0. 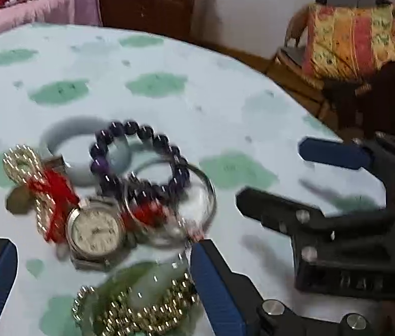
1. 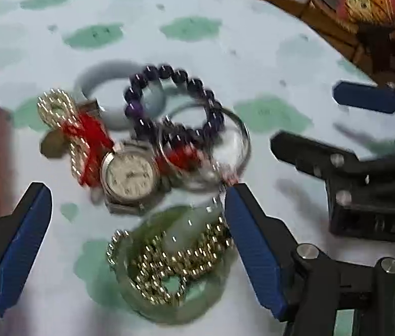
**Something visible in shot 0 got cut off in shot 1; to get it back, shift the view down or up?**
up

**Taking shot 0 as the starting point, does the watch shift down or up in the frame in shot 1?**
up

